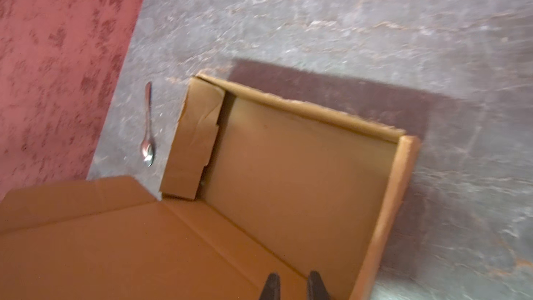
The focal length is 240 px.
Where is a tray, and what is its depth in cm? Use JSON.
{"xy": [294, 181], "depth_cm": 28.1}
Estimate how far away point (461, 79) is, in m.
0.205
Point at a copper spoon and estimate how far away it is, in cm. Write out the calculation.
Position in the image: (147, 129)
Edges: (148, 82), (148, 166)
Apparent span = 166 - 82 = 84 px
True span ~ 16.6 cm
Distance from the camera = focal length * true span / apparent span = 240 * 16.6 / 84 = 47.4 cm
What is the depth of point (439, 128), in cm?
21.0
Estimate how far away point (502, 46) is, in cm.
19.3
